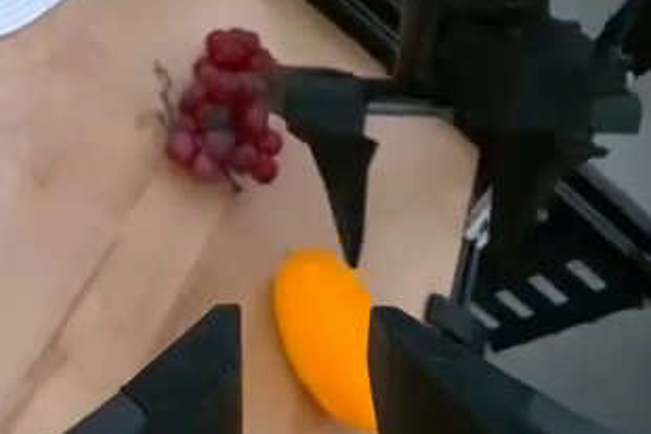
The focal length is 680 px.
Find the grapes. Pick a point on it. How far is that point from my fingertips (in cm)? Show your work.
Where the fingertips would meet: pixel (303, 343), depth ≈ 11.0 cm
Grapes: pixel (227, 105), depth ≈ 41.7 cm
Ahead = object depth - fingertip depth = 41.7 - 11.0 = 30.7 cm
Right of the fingertips ≈ -1.8 cm
Down from the fingertips ≈ -9.2 cm
Distance = sqrt(ahead^2 + right^2 + down^2) = sqrt(30.7^2 + (-1.8)^2 + (-9.2)^2) = 32.1 cm
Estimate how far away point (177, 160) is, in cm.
41.6
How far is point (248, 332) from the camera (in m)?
0.399
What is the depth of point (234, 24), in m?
0.514
